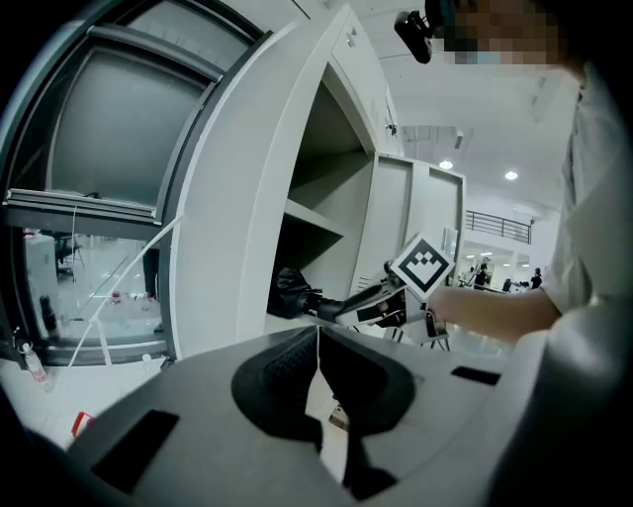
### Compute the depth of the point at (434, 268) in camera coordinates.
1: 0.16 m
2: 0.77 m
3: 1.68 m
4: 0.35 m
1

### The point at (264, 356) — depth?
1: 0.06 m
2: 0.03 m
1

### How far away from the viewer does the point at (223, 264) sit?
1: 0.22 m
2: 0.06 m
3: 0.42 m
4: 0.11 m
4

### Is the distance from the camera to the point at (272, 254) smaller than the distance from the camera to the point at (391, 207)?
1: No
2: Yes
2

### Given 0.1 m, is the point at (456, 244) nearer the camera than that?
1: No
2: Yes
1

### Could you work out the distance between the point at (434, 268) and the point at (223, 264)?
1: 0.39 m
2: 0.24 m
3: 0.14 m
2

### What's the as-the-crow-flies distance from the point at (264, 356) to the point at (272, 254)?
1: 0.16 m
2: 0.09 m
2

